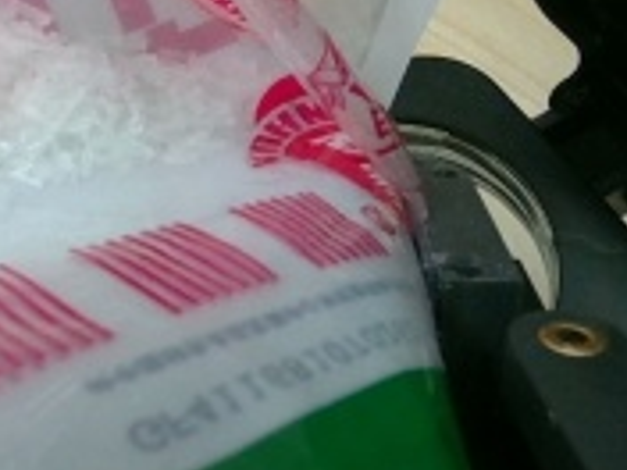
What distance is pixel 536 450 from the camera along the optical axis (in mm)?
63

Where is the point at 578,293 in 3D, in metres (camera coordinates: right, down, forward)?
(0.038, 0.008, 0.113)

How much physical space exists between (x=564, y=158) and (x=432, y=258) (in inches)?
2.10

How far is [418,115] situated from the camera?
0.122 m

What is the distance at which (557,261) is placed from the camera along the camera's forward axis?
117mm

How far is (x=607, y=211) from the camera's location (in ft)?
0.392

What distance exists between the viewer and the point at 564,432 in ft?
0.191

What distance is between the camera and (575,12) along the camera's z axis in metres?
0.126

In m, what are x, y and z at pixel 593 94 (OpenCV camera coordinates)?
(0.047, -0.024, 0.128)

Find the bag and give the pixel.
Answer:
(5, 186)

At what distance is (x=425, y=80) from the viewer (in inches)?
5.01

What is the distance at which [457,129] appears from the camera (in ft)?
0.389
